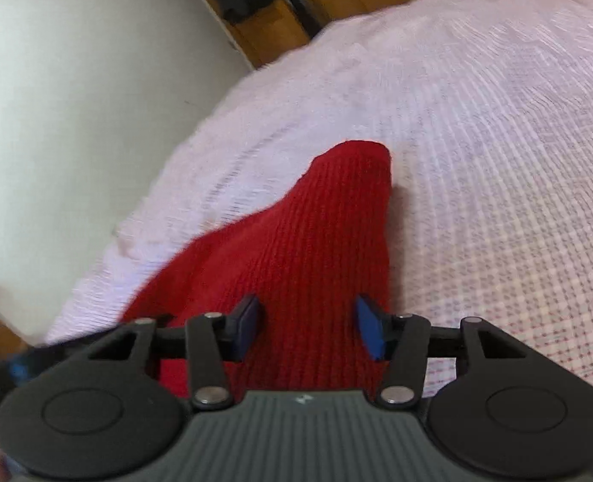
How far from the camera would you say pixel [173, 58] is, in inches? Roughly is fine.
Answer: The depth is 84 in.
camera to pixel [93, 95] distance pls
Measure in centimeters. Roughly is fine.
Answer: The depth is 156 cm.
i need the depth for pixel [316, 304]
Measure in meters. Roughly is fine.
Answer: About 0.14 m.
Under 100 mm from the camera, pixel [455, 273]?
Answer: no
